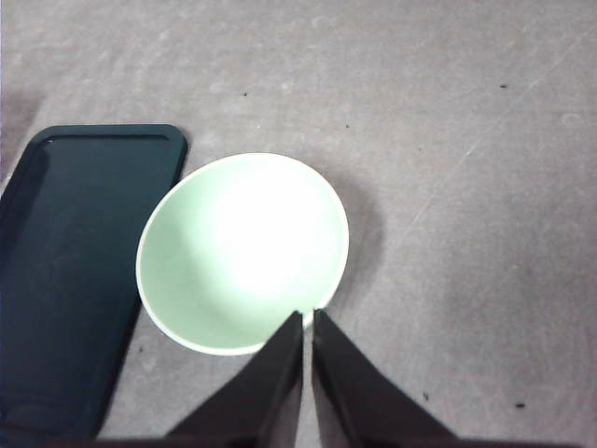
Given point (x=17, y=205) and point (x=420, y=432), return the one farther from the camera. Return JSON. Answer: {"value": "point (x=17, y=205)"}
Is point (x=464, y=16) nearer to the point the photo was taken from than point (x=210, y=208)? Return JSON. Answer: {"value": false}
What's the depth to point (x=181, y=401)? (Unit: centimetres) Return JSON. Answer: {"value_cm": 28.1}
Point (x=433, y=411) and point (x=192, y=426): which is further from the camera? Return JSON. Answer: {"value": "point (x=433, y=411)"}
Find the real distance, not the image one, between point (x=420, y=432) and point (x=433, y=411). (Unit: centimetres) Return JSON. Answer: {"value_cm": 21.1}
